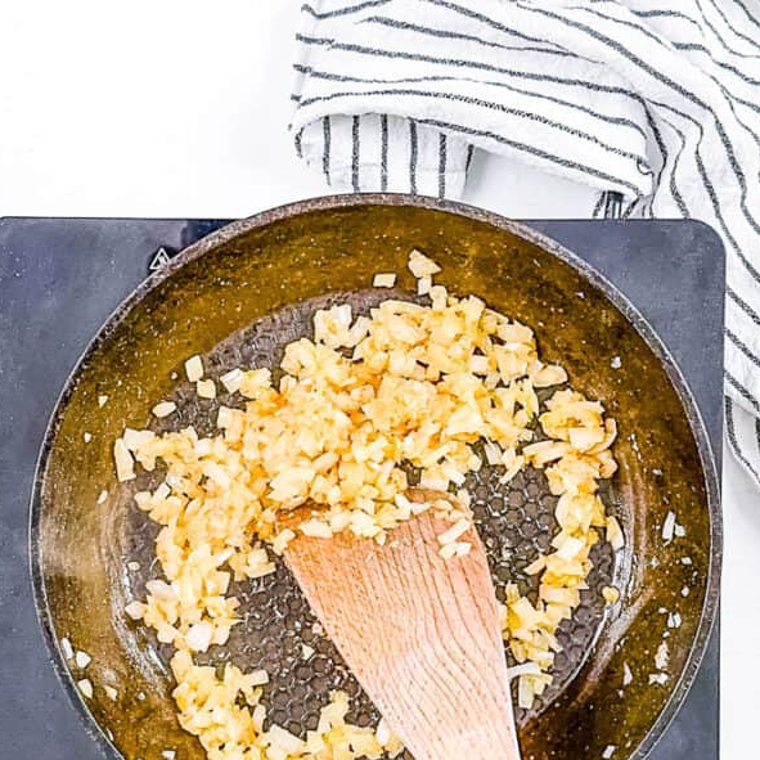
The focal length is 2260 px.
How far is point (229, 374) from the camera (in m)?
0.931
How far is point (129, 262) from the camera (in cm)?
94.3
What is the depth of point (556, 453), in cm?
91.7
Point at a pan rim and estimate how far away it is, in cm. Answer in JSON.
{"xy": [464, 214], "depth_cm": 85.2}
